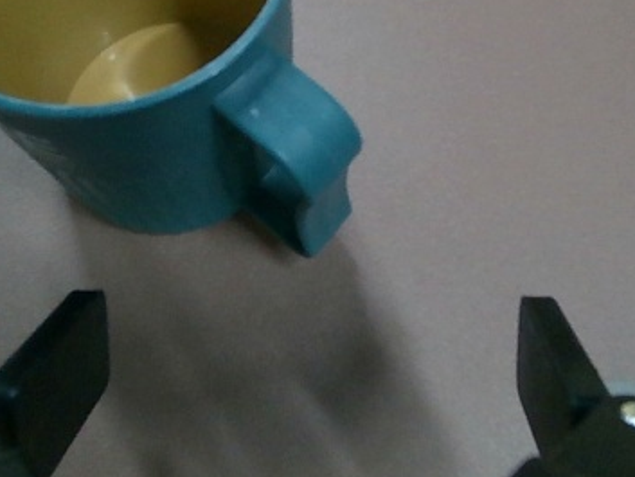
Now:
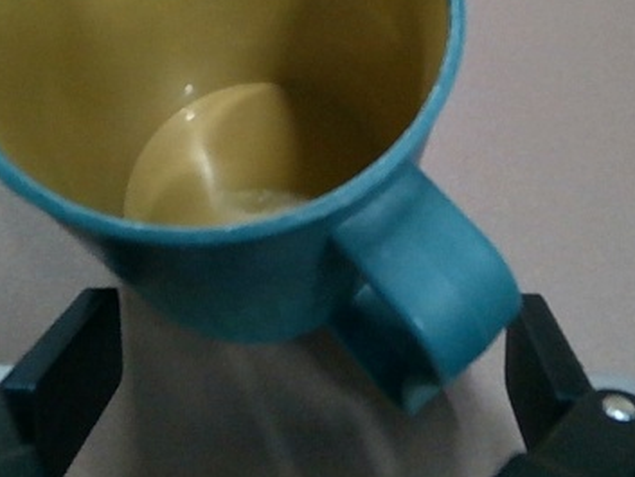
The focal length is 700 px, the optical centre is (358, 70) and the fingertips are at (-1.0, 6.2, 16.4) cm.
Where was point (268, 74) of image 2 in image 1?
[172, 16]
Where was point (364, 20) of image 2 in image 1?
out of view
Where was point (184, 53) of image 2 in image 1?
[95, 1]
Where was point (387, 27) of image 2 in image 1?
out of view
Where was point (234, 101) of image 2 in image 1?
[147, 41]
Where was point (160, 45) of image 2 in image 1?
out of view
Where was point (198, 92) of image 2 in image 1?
[115, 36]
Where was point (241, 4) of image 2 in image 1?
out of view
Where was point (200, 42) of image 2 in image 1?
out of view
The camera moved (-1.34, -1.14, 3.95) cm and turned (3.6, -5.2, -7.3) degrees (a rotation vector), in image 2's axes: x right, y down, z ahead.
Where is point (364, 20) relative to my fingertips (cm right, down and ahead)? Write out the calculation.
Match in image 1: out of view, so can't triangulate
Depth by eye ~ 16.3 cm
Right of the camera = (x - centre x) * depth / focal length = (364 - 358) * 16.3 / 700 = 0.1 cm
Down from the camera = (y - centre y) * depth / focal length = (20 - 70) * 16.3 / 700 = -1.2 cm
From the fingertips = (right, down, depth) - fingertips = (0.1, -1.2, 16.3) - (-1.0, 6.2, 16.4) = (1.1, -7.4, -0.1) cm
Between the fingers? no
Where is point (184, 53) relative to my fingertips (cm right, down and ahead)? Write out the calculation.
Match in image 1: (95, 1)
Lens distortion: small
With the camera's turn undone = (95, 1) rotated by (-3.6, 5.2, 7.3) degrees = (174, 19)
Parallax in y = 19 - 53 = -34 px
Pixels from centre = 19 - 70 = -51 px
Depth = (focal length * move down - pixels from centre * move ahead) / parallax = (700 * (-1.14) - (-51) * 3.95) / (-34) = (-798 - (-201.45)) / (-34) = -596.55 / (-34) = 17.5 cm
Right of the camera = (x - centre x) * depth / focal length = (184 - 358) * 17.5 / 700 = -4.3 cm
Down from the camera = (y - centre y) * depth / focal length = (53 - 70) * 17.5 / 700 = -0.4 cm
From the fingertips = (right, down, depth) - fingertips = (-4.3, -0.4, 17.5) - (-1.0, 6.2, 16.4) = (-3.3, -6.6, 1.1) cm
Between the fingers? no
